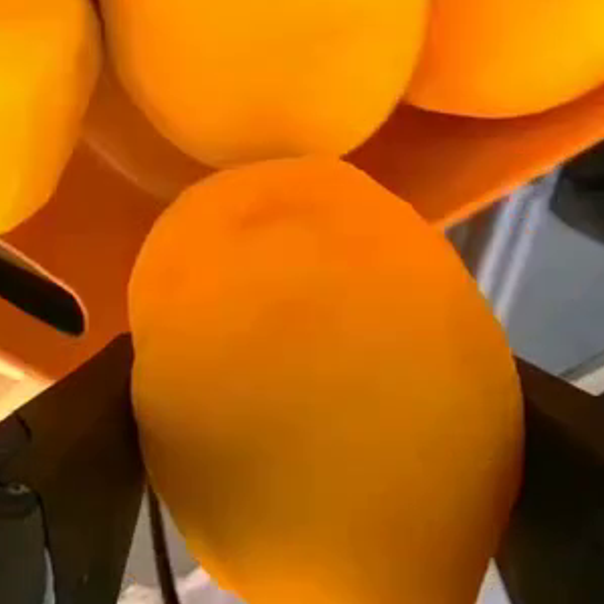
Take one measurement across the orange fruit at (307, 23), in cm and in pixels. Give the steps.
Physical span ≈ 5.9 cm
Endpoints: (106, 23), (425, 23)
Apparent span = 425 − 106 = 319 px
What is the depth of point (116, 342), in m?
0.099
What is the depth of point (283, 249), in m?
0.076
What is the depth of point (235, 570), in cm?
7.3
